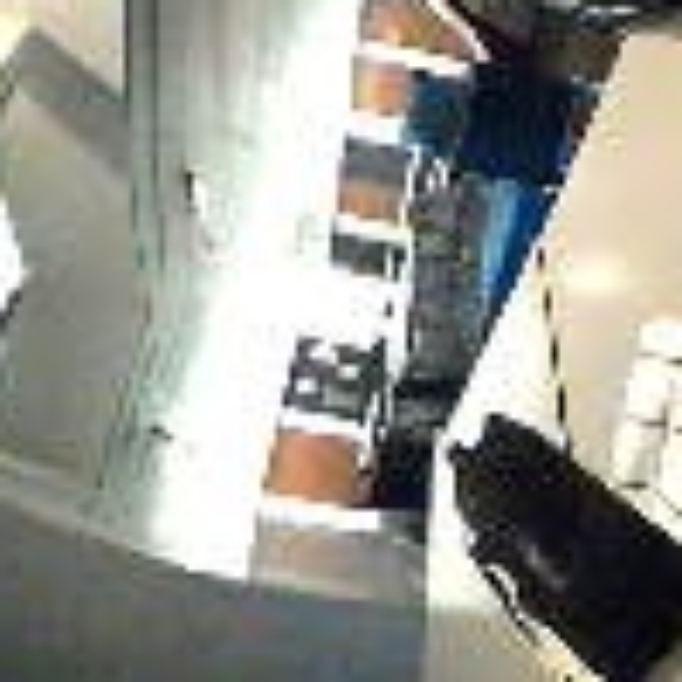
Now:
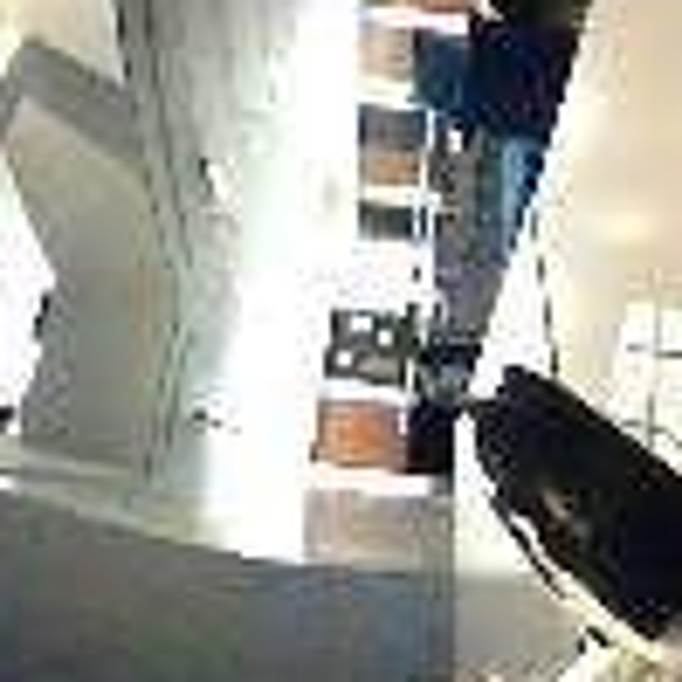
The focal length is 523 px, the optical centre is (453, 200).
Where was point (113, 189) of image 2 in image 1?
[95, 192]
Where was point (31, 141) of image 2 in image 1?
[20, 133]
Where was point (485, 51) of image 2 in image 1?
[483, 96]
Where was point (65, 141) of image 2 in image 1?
[53, 137]
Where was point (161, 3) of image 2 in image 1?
[166, 12]
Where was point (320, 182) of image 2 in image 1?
[297, 210]
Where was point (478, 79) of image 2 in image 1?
[474, 122]
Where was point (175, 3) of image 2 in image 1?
[180, 14]
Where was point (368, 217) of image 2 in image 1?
[342, 249]
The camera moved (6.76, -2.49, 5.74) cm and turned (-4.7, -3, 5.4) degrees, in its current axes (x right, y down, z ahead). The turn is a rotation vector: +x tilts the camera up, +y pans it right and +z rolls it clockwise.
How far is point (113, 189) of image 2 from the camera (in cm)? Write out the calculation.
Match in image 1: (95, 192)
Lens distortion: too large to triangulate
Estimated depth ~ 385.0 cm
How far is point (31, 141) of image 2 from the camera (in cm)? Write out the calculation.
Match in image 1: (20, 133)
Lens distortion: too large to triangulate
Estimated depth ~ 359.6 cm
